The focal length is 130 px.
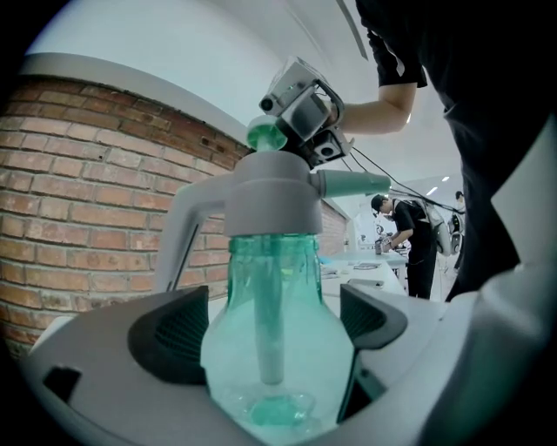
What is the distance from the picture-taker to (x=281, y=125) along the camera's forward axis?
7.8cm

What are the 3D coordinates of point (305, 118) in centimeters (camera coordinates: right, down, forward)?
(2.1, -7.6, 8.0)

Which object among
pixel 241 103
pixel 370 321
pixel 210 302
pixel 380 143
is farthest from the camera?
pixel 380 143

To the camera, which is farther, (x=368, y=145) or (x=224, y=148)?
(x=368, y=145)

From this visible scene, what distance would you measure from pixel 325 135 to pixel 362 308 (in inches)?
7.54

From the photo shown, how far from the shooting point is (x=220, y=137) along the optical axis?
1.698 ft

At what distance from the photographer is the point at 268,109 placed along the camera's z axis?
0.148 metres

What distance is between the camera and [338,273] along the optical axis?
0.672 m

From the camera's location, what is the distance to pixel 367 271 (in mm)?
664

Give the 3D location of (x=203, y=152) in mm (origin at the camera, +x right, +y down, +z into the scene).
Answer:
(-296, -287, 452)

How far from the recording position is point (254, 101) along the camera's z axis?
516mm

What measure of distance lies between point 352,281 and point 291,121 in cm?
63.6

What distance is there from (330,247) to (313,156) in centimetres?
167.5

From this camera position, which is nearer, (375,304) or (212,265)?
(375,304)

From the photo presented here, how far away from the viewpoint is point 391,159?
2235 mm

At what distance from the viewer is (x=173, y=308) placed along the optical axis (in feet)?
0.193

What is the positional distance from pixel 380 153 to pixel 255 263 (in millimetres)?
3552

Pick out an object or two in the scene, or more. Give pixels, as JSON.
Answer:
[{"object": "spray bottle", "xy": [278, 348]}]
